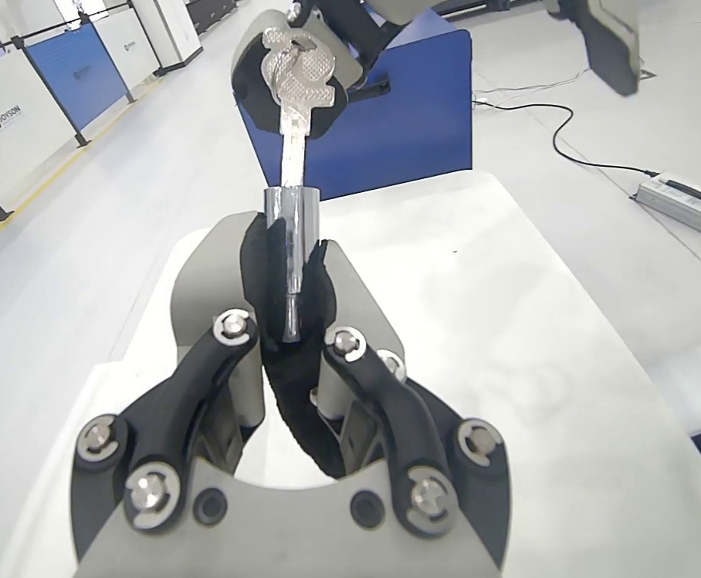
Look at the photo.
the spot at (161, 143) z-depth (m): 2.88
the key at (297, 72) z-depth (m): 0.13
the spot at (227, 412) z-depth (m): 0.08
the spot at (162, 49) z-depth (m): 4.74
